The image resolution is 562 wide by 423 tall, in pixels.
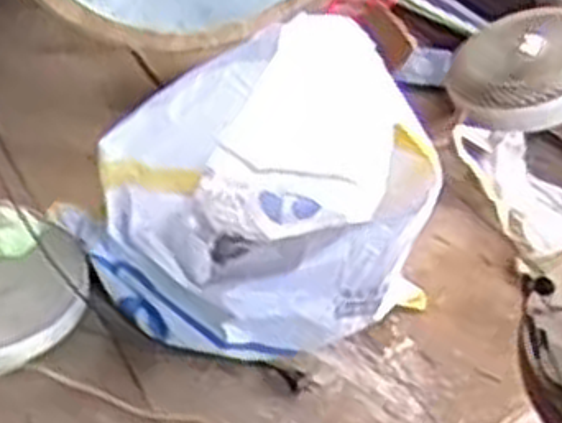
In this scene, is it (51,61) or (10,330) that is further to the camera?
(51,61)

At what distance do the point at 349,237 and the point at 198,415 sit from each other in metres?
0.25

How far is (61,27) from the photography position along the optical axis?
1721mm

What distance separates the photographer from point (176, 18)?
182.1cm

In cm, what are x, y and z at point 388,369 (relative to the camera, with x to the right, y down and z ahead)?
(12.4, 18.2, 136.6)

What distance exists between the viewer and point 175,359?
1.33 m

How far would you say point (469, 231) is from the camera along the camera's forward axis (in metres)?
1.62

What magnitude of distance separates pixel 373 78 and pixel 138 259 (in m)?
0.35

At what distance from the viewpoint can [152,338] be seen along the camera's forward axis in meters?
1.36

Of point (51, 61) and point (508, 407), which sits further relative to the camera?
point (51, 61)

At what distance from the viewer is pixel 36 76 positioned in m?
1.74

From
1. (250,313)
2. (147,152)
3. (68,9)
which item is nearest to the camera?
(250,313)

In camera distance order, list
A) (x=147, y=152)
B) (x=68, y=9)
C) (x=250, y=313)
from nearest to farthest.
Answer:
(x=250, y=313)
(x=147, y=152)
(x=68, y=9)

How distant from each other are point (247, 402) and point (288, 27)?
0.42 metres

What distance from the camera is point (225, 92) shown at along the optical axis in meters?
1.39

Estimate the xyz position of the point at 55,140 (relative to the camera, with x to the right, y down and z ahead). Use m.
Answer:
(-0.342, -0.107, 1.775)

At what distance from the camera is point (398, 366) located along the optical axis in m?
1.37

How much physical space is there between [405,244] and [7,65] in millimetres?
718

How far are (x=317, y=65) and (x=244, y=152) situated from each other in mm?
176

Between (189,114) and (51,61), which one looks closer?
(189,114)

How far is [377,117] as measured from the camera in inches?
54.14

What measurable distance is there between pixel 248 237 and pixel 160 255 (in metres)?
0.20

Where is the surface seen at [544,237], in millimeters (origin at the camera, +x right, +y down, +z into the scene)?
(358, 36, 1606)
